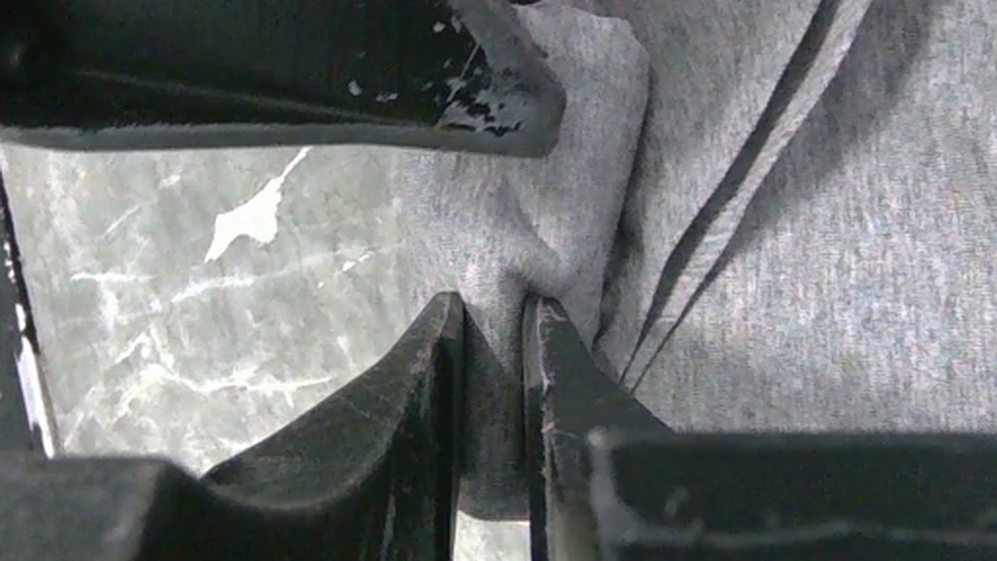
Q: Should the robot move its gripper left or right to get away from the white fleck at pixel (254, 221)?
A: Right
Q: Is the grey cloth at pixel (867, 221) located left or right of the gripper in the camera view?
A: Right
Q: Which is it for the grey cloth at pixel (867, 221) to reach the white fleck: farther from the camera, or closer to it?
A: Farther
